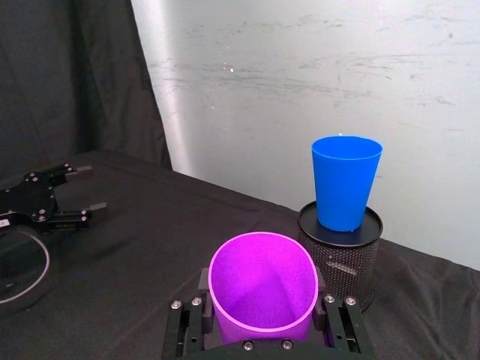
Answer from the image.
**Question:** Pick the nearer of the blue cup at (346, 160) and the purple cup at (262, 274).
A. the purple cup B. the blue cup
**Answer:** A. the purple cup

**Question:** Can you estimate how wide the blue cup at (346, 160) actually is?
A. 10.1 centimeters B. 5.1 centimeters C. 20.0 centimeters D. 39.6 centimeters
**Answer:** B. 5.1 centimeters

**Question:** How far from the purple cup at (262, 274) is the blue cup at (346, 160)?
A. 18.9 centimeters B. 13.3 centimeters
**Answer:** B. 13.3 centimeters

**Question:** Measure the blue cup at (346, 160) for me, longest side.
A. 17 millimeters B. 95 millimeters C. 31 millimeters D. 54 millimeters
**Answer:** B. 95 millimeters

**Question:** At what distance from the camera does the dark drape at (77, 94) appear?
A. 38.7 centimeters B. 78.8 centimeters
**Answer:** B. 78.8 centimeters

